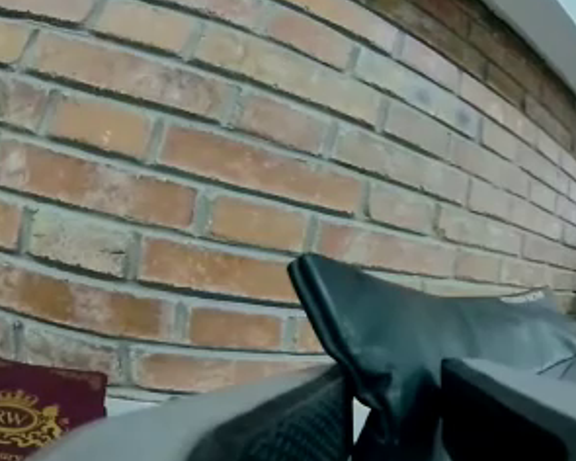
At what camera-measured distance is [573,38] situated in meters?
0.30

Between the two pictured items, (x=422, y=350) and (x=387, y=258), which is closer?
(x=422, y=350)

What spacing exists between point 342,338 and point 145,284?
0.28m

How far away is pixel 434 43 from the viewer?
371mm

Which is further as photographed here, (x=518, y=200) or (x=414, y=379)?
(x=518, y=200)

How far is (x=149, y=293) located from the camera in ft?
1.05

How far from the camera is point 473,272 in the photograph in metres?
0.42

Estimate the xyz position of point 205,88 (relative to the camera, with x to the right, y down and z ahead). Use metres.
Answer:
(-0.095, -0.149, 0.316)

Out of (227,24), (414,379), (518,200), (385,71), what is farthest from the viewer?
(518,200)

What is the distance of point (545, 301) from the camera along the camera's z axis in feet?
0.57

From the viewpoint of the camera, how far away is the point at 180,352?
0.33m

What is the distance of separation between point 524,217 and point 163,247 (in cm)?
59.5

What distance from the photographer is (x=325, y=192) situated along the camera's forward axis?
1.157ft

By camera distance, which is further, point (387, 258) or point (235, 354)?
point (387, 258)

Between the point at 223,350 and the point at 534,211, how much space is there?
60.1cm

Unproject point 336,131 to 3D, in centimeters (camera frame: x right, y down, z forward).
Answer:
(5.5, -12.1, 35.1)

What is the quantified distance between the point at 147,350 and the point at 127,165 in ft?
0.63

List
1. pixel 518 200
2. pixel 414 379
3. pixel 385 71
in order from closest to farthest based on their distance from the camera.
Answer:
pixel 414 379 < pixel 385 71 < pixel 518 200

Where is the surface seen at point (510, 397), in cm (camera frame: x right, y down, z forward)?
(5.3, 4.5, 5.5)

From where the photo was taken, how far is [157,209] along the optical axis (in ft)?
1.03

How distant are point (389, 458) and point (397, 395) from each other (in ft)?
0.07

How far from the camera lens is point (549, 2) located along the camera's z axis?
273 millimetres

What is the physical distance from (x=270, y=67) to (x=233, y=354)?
1.080ft
